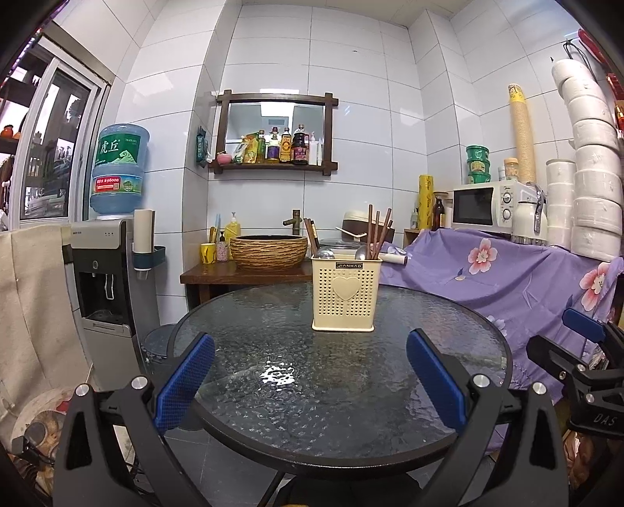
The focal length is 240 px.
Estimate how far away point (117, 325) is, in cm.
70.5
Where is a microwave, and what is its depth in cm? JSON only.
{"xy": [487, 204], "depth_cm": 89.4}
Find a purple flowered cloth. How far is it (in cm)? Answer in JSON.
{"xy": [507, 273], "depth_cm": 67.4}
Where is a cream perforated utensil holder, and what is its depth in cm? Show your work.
Position in the image: (343, 292)
Endpoints: (313, 292), (376, 293)
Span in the image = sqrt((376 - 313)^2 + (293 - 292)^2) = 63 px
Physical span ≈ 13.1 cm
Depth = focal length * physical span / span in the image = 240 * 13.1 / 63 = 49.9 cm
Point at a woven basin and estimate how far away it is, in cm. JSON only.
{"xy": [268, 251], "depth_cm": 101.6}
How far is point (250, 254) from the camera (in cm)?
102.2
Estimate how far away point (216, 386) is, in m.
0.296
